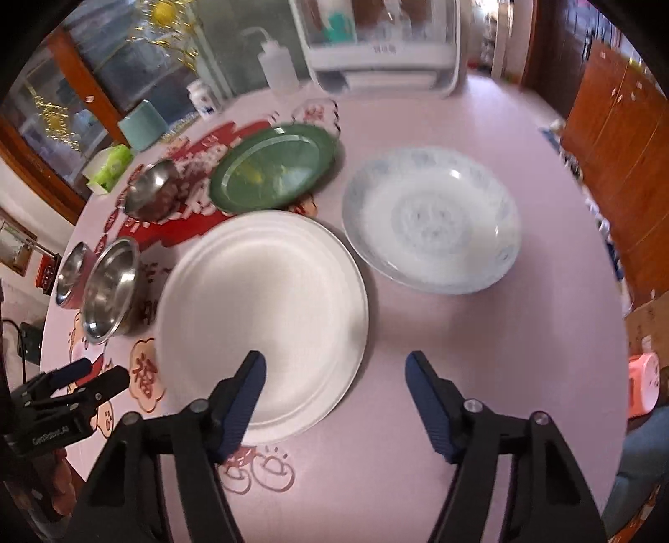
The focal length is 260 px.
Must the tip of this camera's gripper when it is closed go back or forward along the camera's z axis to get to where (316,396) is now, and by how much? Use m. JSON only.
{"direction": "forward", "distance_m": 0.061}

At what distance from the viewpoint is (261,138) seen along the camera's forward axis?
0.323m

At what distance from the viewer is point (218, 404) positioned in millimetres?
74

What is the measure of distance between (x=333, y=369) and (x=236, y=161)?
12.21 inches

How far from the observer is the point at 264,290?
0.243 m

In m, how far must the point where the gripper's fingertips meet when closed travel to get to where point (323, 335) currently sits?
0.089

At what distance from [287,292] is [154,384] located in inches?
7.63

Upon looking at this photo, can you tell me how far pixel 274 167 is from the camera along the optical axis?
30.6 cm

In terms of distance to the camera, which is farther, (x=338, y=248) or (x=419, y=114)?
(x=419, y=114)

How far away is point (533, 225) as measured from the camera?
0.719 feet

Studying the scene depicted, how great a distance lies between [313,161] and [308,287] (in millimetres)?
167

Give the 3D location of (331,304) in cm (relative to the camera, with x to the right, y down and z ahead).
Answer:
(-0.4, 1.5, 22.6)

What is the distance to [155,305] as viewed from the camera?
26.3cm

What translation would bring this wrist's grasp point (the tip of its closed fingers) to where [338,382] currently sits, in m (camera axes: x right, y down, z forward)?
(0.001, 0.037, 0.058)

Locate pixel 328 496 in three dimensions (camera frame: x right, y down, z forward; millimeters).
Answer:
(-7, 176, 161)

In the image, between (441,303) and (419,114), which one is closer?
(441,303)

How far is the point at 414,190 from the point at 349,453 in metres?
0.259

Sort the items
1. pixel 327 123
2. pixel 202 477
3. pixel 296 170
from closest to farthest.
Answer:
1. pixel 202 477
2. pixel 296 170
3. pixel 327 123

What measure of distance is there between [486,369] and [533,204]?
0.210 meters

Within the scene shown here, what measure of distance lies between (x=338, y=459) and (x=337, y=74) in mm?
512

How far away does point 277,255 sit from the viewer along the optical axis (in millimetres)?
254

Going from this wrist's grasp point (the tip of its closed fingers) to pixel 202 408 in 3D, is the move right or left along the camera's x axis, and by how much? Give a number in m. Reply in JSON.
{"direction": "left", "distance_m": 0.045}

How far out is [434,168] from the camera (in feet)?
0.813

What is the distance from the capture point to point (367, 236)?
0.788 feet

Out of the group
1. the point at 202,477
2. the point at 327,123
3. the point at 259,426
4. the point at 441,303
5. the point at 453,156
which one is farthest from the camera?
the point at 327,123

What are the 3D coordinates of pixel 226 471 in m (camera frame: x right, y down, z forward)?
(-0.103, 0.174, 0.179)

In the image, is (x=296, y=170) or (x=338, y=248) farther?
(x=296, y=170)
